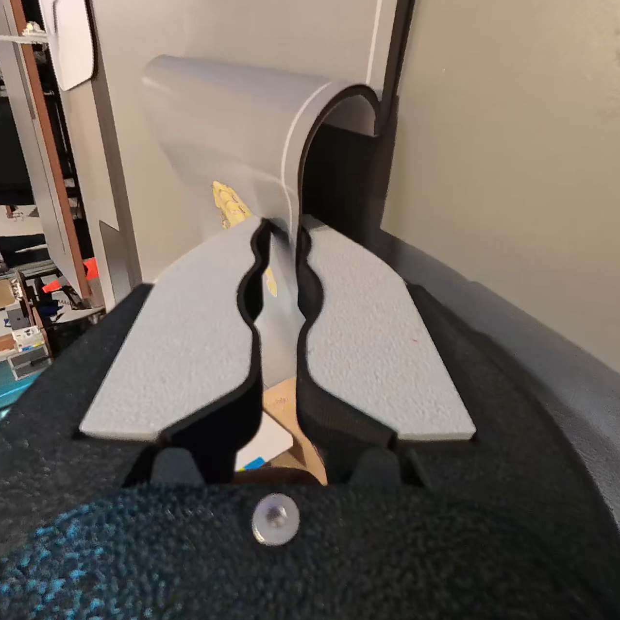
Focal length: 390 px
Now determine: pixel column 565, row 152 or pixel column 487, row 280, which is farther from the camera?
pixel column 487, row 280
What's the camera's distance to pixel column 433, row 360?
roughly 8.0 centimeters
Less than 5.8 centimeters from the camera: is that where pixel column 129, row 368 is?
no
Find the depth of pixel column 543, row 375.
roughly 11.0 centimeters
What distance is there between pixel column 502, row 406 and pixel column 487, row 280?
roughly 4.8 centimeters
